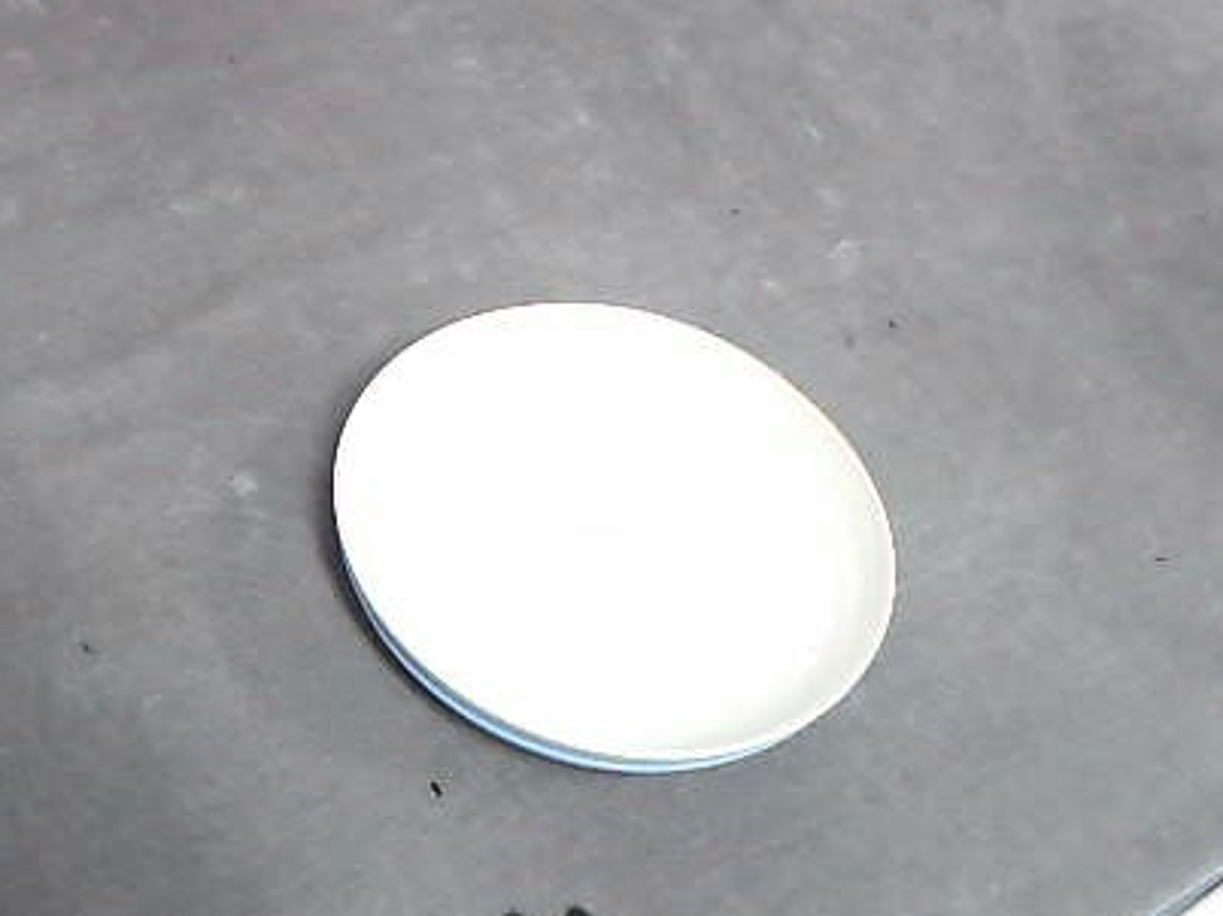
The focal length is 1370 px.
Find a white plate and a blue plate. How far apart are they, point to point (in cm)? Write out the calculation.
White plate: at (614, 532), depth ≈ 50.9 cm
Blue plate: at (465, 711), depth ≈ 46.5 cm
Offset across the image ≈ 8.2 cm
Depth offset = 50.9 - 46.5 = 4.4 cm
Straight-line distance = sqrt(offset across the image^2 + depth offset^2) = sqrt(8.2^2 + 4.4^2) = 9.3 cm
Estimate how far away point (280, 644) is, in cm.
46.6
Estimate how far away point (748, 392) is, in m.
0.55
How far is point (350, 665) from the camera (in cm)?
46.7
